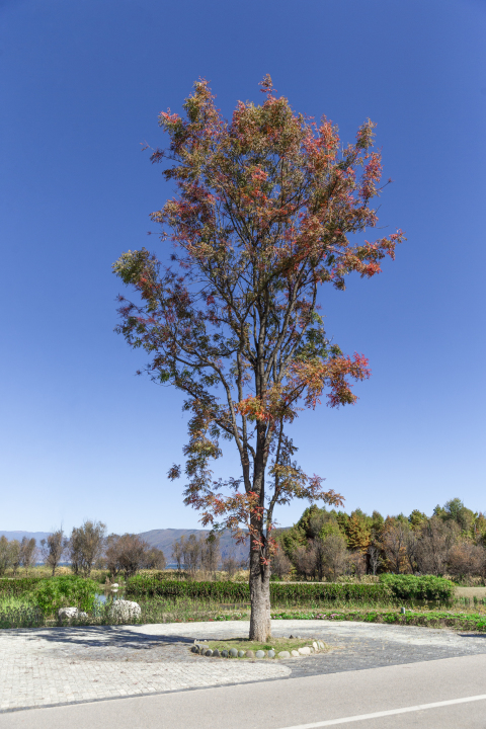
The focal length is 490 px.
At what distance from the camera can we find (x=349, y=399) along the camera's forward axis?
9188 millimetres

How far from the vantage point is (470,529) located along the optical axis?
51719mm

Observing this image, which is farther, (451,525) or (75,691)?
(451,525)

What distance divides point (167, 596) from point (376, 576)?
2343 cm

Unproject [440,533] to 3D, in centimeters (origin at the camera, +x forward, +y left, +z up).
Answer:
(4091, -1661, -1415)

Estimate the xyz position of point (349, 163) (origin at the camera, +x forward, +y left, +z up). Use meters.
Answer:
(10.74, -2.35, 4.43)

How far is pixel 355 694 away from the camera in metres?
5.85

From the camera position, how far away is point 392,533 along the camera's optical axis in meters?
40.5

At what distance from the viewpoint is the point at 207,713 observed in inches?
200

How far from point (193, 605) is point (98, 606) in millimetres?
4441

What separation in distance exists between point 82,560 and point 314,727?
32641 millimetres

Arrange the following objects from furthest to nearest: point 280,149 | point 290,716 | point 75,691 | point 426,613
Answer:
point 426,613 > point 280,149 > point 75,691 > point 290,716

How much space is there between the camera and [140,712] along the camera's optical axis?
5.11 metres

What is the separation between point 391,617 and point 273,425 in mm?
8225

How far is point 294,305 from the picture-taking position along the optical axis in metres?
11.2

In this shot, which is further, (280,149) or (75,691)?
(280,149)

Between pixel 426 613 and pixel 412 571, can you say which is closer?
pixel 426 613

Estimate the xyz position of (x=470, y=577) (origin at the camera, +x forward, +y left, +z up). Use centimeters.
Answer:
(3534, -1648, -1546)

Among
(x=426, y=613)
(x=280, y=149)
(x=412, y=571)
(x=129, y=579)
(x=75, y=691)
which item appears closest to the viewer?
(x=75, y=691)

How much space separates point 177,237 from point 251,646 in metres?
8.15

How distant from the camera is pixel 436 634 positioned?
38.5 ft

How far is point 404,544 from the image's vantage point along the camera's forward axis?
1539 inches

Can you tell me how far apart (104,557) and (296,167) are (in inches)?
1419
